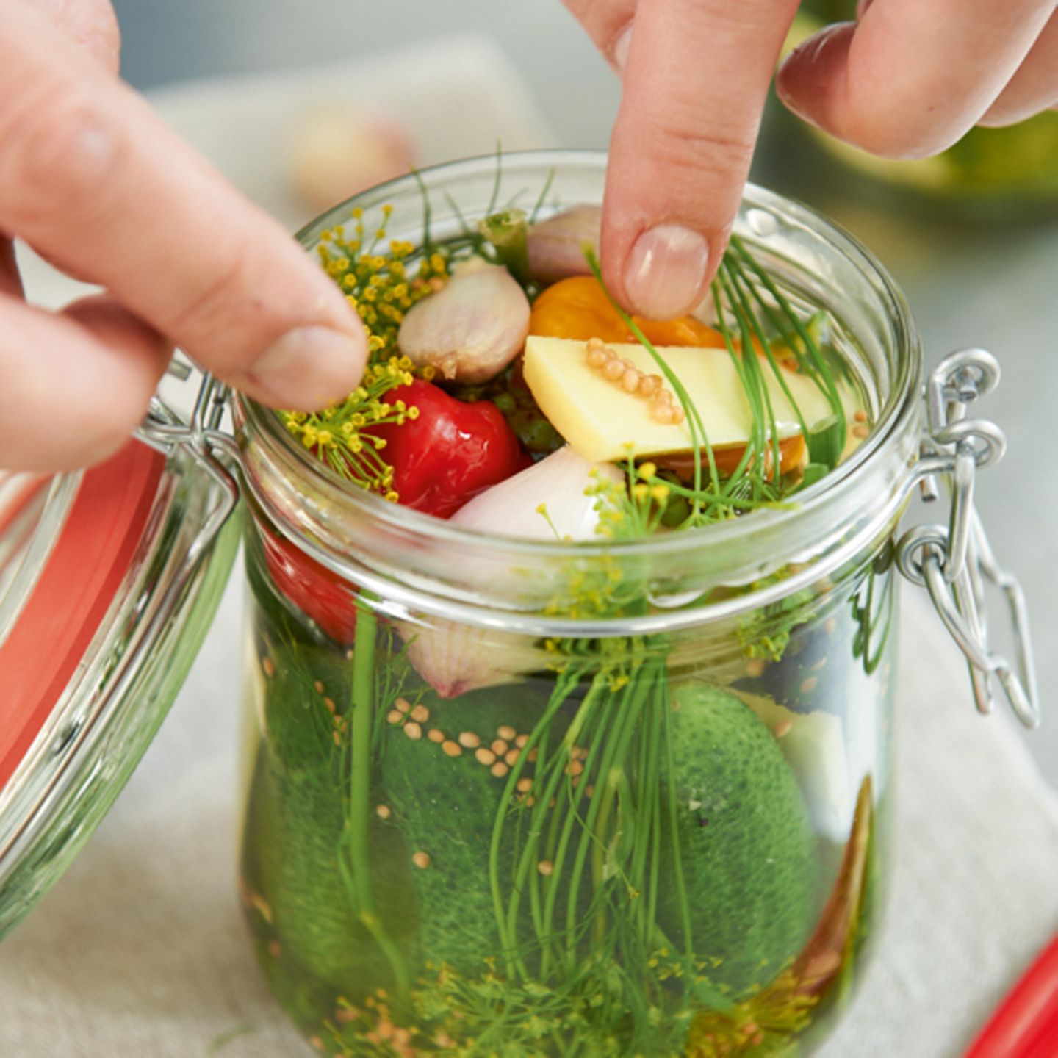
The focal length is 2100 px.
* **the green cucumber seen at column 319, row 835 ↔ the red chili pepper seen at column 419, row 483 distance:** 5.5 cm
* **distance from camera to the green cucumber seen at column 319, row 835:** 29.7 cm
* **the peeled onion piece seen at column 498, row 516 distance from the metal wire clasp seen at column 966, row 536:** 6.8 cm
